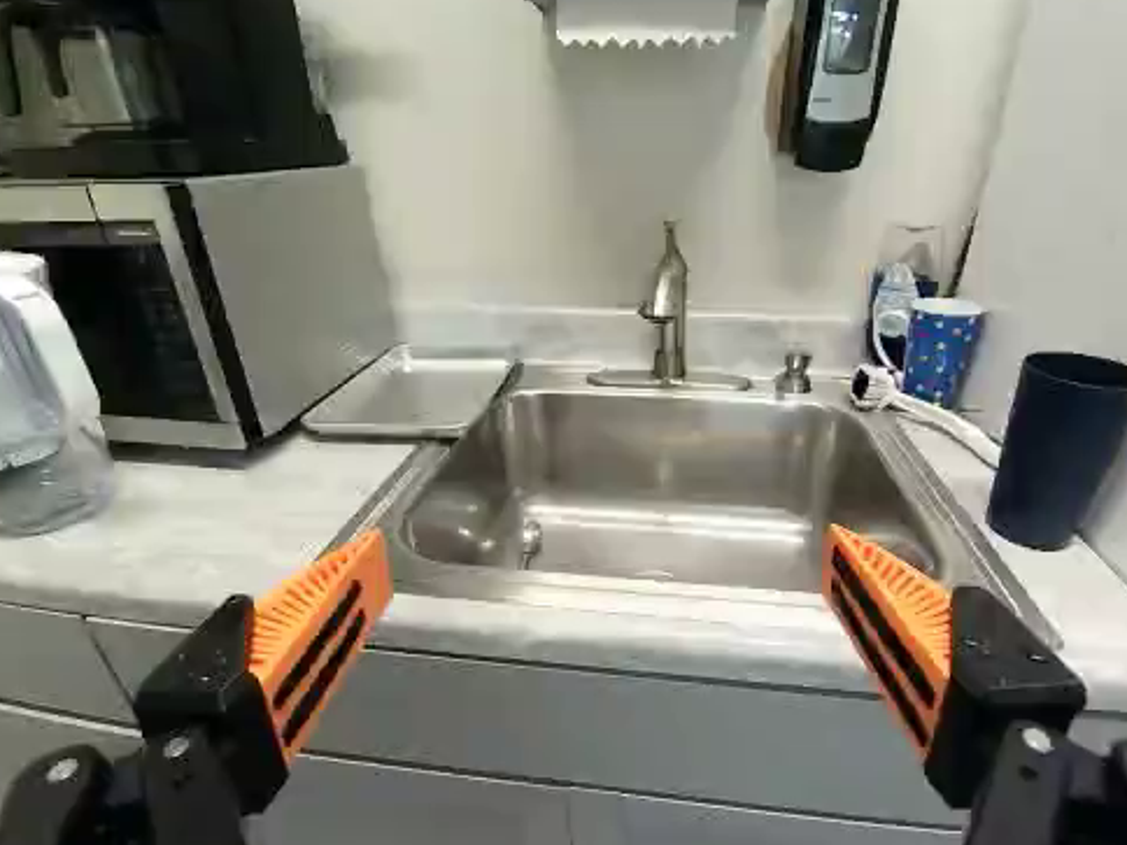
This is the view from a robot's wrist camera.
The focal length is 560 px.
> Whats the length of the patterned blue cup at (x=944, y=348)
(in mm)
139
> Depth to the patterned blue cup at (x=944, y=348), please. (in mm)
732
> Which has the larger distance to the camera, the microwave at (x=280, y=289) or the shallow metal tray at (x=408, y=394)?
shallow metal tray
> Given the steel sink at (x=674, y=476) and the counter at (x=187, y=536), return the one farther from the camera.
steel sink
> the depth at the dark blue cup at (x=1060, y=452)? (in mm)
468
